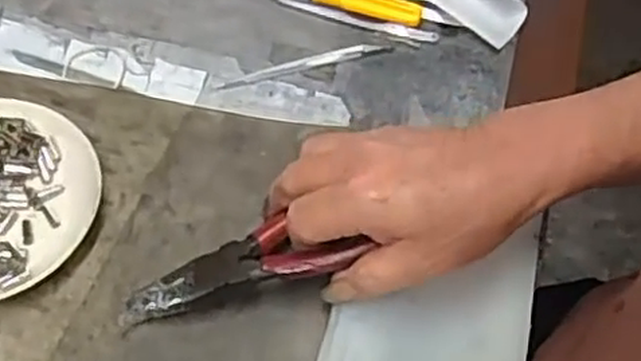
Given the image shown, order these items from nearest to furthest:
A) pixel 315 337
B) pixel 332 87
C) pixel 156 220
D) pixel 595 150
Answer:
pixel 595 150
pixel 315 337
pixel 156 220
pixel 332 87

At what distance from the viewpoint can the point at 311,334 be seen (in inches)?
14.79

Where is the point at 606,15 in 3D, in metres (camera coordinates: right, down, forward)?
(0.518, -0.299, 1.423)

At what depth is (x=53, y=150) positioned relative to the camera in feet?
1.402

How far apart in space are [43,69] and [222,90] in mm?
106

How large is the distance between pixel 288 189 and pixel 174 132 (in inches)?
3.74

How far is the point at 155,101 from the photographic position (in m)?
0.453

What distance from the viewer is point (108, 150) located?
440 mm

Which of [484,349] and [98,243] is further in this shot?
[98,243]

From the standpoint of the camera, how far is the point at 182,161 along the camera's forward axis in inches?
17.09

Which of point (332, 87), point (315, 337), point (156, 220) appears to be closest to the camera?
point (315, 337)

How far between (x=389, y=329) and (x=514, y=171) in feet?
0.318

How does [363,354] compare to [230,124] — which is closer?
[363,354]

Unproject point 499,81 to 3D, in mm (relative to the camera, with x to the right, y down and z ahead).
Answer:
(105, -59, 466)

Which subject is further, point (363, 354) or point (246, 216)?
point (246, 216)

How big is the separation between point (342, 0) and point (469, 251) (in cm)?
21.7

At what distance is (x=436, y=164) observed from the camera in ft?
1.104

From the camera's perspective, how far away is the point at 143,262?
40.0 cm

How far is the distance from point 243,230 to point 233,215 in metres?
0.010

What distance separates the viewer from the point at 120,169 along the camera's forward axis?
17.09 inches

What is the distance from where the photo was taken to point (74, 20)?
1.619ft

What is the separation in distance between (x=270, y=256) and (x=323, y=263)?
1.01 inches

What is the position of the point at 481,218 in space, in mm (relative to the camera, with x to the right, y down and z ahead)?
(67, 16, 331)
